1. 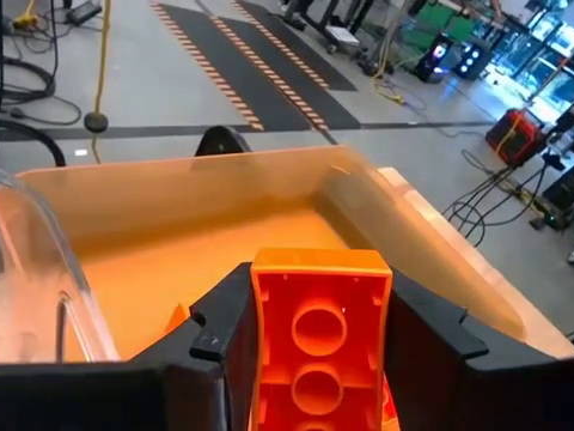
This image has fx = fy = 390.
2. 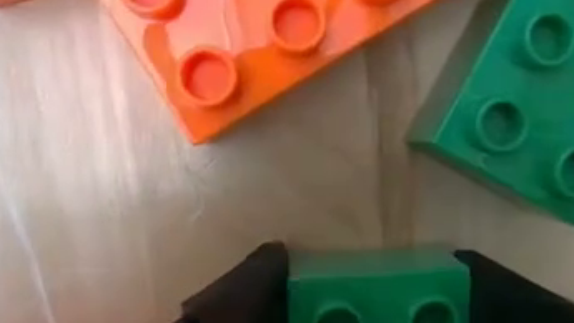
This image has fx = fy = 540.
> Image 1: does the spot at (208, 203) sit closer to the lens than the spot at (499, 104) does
Yes.
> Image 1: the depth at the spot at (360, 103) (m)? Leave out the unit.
2.98
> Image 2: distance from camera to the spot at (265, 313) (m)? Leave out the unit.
0.08
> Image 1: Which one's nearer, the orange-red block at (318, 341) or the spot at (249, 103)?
orange-red block at (318, 341)
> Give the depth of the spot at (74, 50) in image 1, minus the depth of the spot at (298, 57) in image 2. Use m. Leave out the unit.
1.78
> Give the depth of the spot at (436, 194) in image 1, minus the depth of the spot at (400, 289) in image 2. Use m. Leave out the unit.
2.38
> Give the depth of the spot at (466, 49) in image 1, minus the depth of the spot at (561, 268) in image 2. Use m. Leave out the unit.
4.33
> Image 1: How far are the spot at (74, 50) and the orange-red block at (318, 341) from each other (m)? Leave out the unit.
2.22
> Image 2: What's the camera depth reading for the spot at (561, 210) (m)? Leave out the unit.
0.09
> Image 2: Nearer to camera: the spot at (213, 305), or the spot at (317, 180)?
spot at (213, 305)
